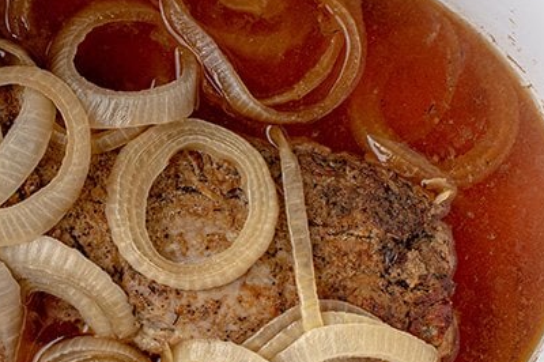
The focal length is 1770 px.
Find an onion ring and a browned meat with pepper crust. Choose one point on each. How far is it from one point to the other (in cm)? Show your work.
Onion ring: at (144, 178), depth ~ 53.9 cm
Browned meat with pepper crust: at (206, 215), depth ~ 54.0 cm
Offset across the image ~ 2.2 cm
Depth offset = 54.0 - 53.9 = 0.1 cm
Total distance = sqrt(offset across the image**2 + depth offset**2) = sqrt(2.2**2 + 0.1**2) = 2.2 cm
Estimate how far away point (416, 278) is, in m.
0.55
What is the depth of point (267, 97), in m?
0.56
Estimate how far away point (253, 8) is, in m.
0.55
